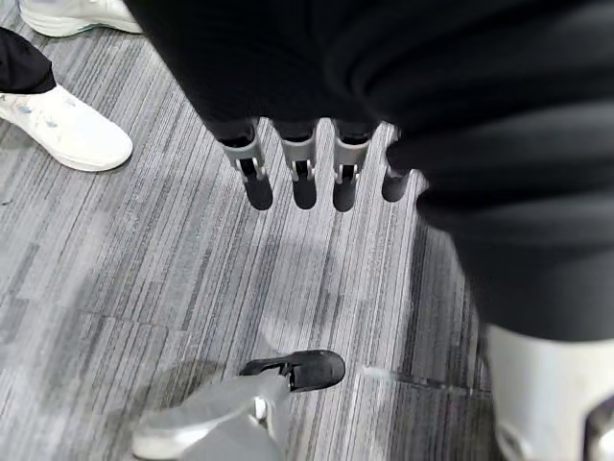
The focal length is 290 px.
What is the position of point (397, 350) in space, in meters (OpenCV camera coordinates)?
(0.160, 0.213, 0.562)

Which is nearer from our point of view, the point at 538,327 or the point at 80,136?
the point at 538,327

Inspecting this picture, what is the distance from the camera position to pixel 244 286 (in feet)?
1.906

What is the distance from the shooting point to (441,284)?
59.2 cm

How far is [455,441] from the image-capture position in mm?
530

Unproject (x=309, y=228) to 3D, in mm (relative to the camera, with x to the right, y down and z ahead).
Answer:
(-11, -24, 612)

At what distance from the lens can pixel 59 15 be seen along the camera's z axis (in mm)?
651

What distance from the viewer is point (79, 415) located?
512 millimetres

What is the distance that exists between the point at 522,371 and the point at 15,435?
2.572 ft

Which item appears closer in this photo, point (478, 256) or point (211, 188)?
point (478, 256)

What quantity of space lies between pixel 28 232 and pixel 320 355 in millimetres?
626

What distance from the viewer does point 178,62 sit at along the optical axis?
0.071 m

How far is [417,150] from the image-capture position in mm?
65

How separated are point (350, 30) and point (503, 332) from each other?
0.235 ft

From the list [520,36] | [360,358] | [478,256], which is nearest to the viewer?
[520,36]

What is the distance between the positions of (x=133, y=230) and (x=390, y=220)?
0.528 meters

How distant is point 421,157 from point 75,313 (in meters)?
0.696

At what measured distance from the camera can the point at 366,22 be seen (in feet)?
0.165

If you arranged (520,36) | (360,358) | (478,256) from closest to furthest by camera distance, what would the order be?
(520,36) → (478,256) → (360,358)

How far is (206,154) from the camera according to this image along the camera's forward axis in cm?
62.7

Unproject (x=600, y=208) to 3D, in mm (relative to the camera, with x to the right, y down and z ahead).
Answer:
(49, -5, 50)

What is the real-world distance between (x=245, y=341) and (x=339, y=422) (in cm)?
22.6
